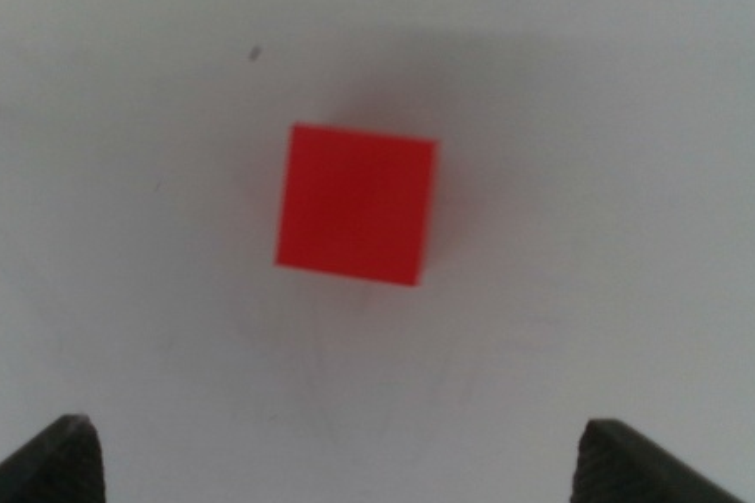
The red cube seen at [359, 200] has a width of 4.7 centimeters.
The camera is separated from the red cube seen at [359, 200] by 24.9 centimeters.
